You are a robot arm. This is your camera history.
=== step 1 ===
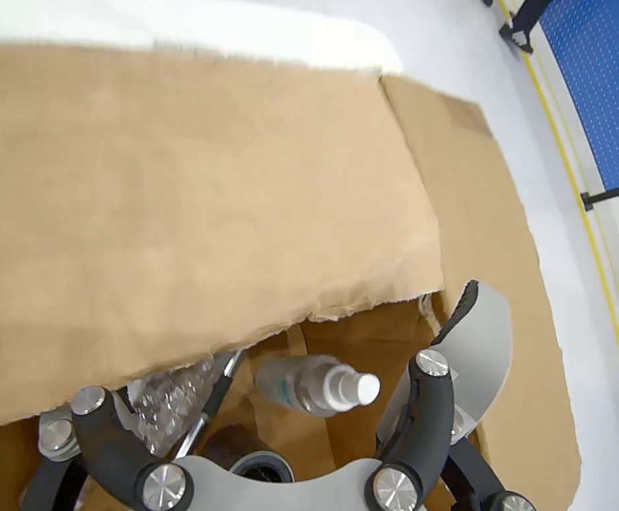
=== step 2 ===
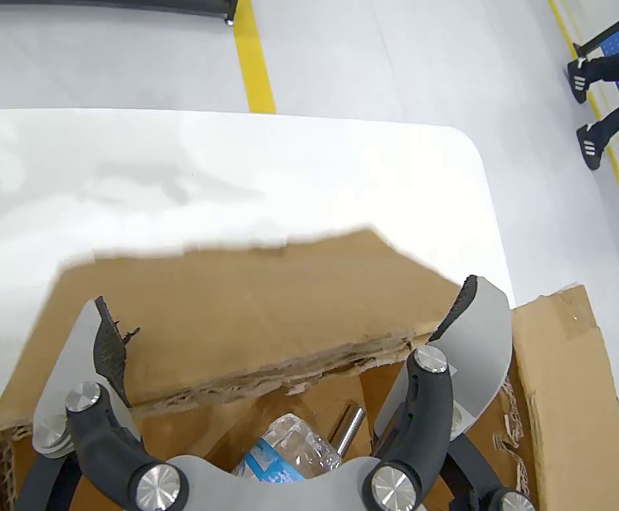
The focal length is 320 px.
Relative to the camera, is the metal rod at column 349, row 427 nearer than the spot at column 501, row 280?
Yes

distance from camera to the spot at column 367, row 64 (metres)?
1.33

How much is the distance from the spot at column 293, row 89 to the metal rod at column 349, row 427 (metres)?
1.16

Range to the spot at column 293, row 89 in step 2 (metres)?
1.17

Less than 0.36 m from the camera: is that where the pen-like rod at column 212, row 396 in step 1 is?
Yes

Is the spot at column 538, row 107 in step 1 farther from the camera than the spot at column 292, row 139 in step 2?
Yes

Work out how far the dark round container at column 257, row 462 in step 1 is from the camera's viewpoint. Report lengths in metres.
0.18

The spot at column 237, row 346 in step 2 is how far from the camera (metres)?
0.13

